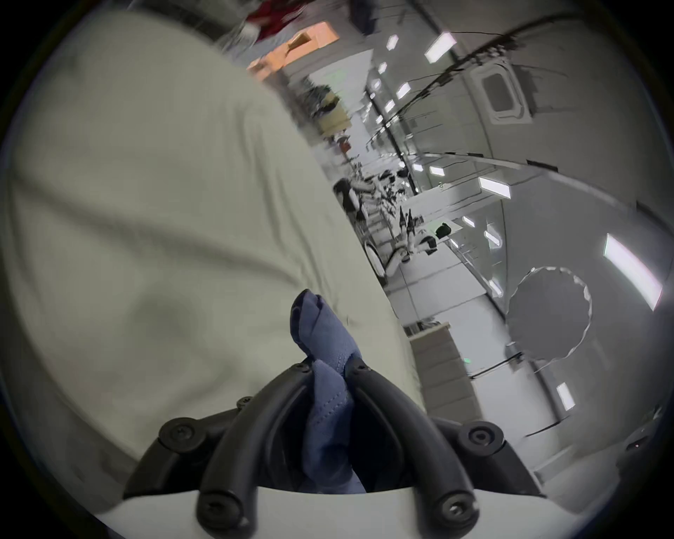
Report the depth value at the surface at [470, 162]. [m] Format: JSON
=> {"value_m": 5.361}
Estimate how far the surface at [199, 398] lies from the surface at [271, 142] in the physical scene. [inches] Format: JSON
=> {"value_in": 21.3}
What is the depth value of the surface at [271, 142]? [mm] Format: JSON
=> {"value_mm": 430}
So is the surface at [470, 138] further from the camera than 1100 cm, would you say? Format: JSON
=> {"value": false}
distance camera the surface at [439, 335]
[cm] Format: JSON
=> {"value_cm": 140.8}
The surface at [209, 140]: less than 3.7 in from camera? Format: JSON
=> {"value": false}
